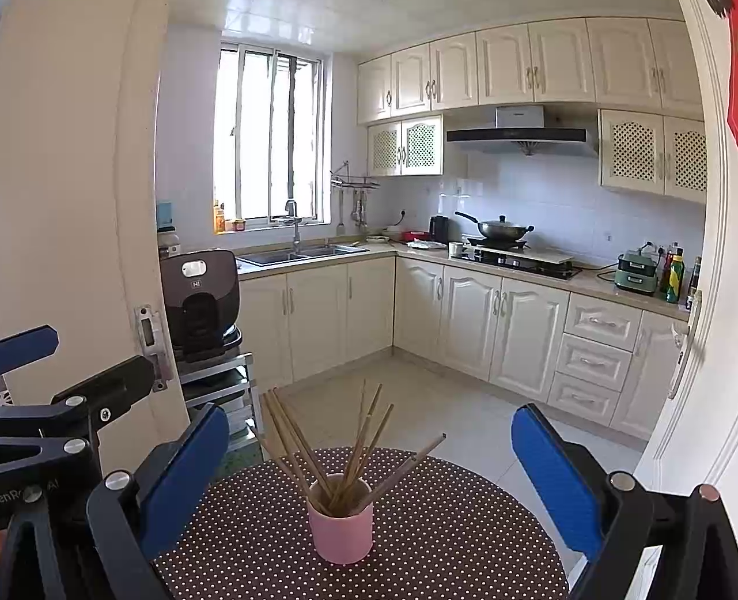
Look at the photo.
> Relative to the camera, is the surface at (507, 498) farther off than the dark appliance located at (199, 294)? (Y/N)
N
> Which of the surface at (110, 251) or the surface at (334, 332) is the shorter distance from the camera?
surface at (110, 251)
> Looking at this photo, what's the depth of the surface at (126, 333)? Give it in cm. Just the number.
40.4
